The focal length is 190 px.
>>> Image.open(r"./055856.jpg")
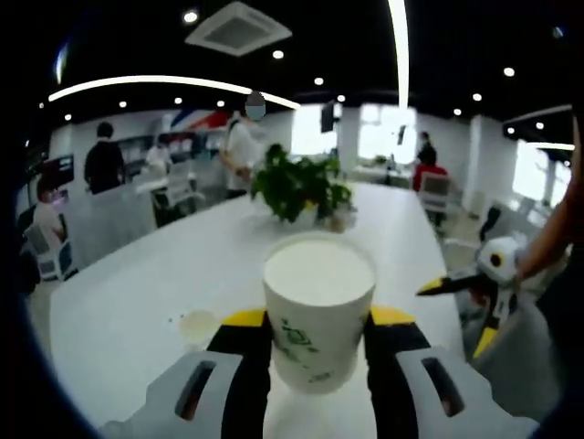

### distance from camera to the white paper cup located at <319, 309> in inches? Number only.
2.7

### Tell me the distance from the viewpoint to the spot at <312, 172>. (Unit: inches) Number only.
26.3

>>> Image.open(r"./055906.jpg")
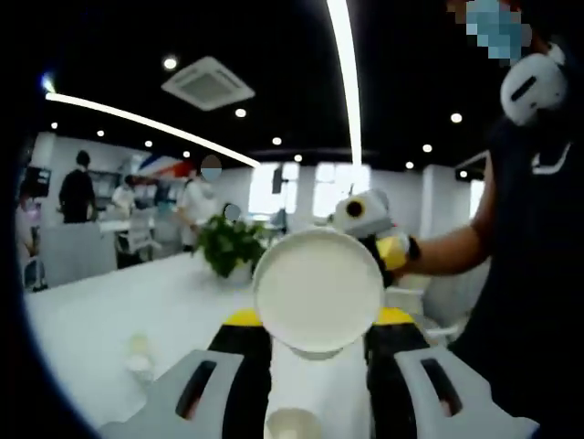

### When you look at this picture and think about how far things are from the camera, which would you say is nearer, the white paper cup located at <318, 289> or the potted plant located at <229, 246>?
white paper cup

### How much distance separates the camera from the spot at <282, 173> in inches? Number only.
84.6

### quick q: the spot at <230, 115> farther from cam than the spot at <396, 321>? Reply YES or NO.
YES

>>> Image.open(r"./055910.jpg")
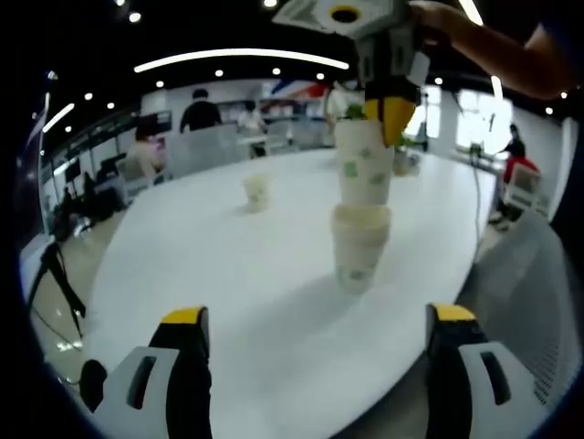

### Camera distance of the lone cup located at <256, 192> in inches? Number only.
17.6

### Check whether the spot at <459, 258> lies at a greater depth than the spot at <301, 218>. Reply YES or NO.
NO

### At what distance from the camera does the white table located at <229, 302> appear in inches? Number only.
9.1

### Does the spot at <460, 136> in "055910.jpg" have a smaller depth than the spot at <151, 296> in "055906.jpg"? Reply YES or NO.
NO

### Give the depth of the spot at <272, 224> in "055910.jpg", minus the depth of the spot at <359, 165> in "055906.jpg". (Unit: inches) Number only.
-189.6

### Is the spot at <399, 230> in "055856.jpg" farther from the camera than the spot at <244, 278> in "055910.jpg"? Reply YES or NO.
YES

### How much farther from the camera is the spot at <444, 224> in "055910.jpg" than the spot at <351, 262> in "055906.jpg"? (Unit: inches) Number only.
12.5

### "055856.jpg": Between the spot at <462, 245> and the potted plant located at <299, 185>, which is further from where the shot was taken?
spot at <462, 245>

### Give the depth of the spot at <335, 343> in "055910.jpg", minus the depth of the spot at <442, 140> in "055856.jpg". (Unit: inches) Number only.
-144.7

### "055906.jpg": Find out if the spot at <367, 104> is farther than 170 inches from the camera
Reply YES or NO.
NO

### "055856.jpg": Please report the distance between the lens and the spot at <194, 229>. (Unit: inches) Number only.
30.1

